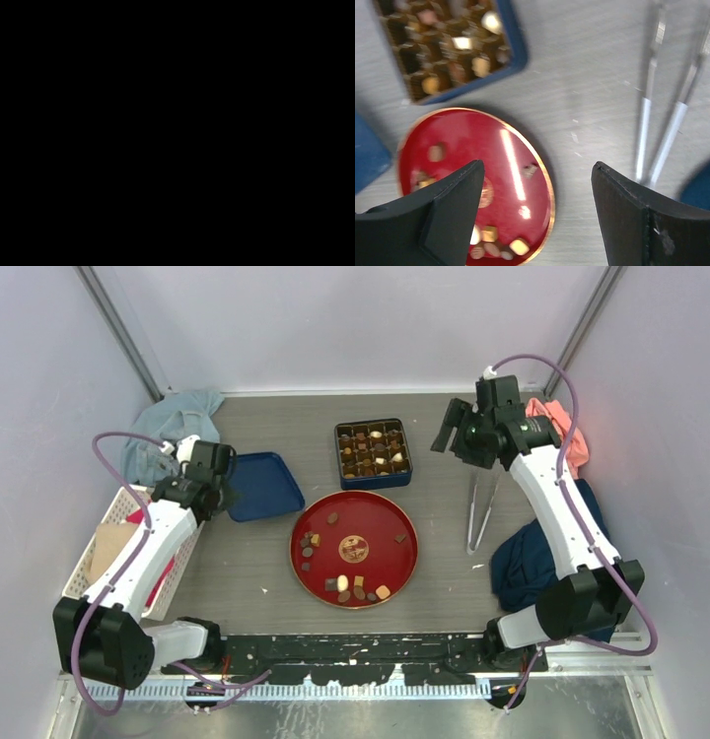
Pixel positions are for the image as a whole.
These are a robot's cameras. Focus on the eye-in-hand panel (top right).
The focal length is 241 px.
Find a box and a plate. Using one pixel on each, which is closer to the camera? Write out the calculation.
Box: pixel (449, 45), depth: about 33.6 cm
Plate: pixel (458, 139), depth: about 41.4 cm
Compare the depths: 33.6 < 41.4
Closer to the camera: box
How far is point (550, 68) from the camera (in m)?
0.34
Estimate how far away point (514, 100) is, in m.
0.37
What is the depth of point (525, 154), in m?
0.39
